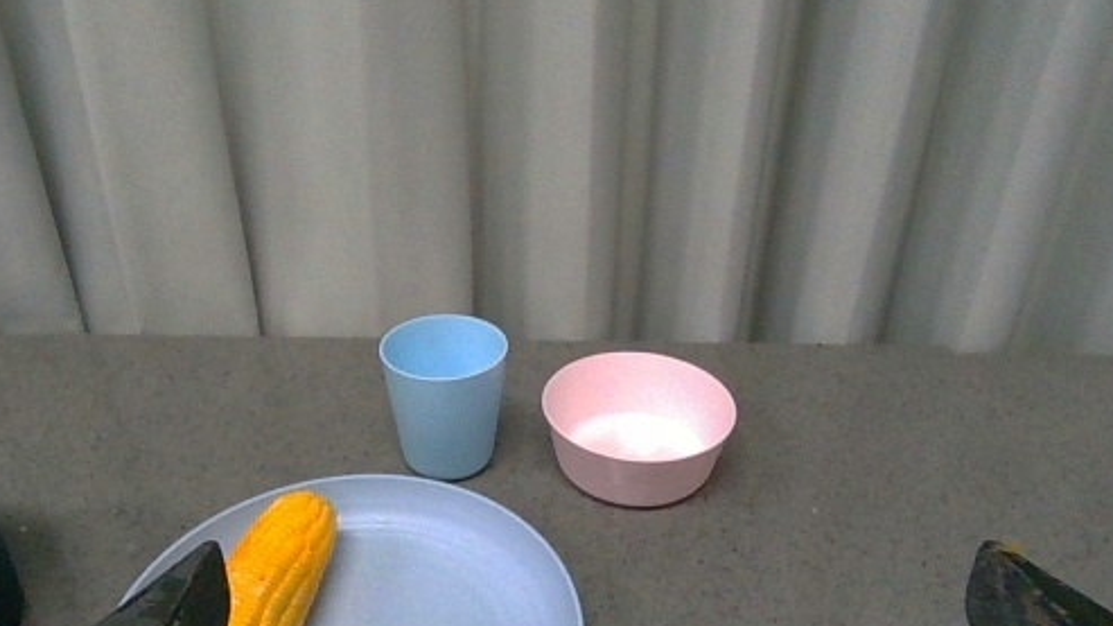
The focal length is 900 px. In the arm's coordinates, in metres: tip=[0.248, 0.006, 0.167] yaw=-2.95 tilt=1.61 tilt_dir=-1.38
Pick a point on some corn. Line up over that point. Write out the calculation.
Corn: at (269, 604)
Where the gripper would land: below the image
Offset right in the image: about -0.122 m
Offset up in the image: about 0.234 m
Image right, in the arm's axes = (cos(yaw), sin(yaw)) = (cos(-2.95), sin(-2.95)) = (-0.982, -0.190)
Image up, in the arm's axes = (-sin(yaw), cos(yaw)) = (0.190, -0.982)
Move = offset right * image right + offset up * image up = -0.122 * (-0.982, -0.190) + 0.234 * (0.190, -0.982) = (0.164, -0.207) m
New position = tip + move = (0.248, 0.006) + (0.164, -0.207) = (0.412, -0.201) m
Length of the move = sqrt(0.164^2 + (-0.207)^2) = 0.264 m
Lined up before moving (within 0.02 m)? 0.264 >= 0.02, so no
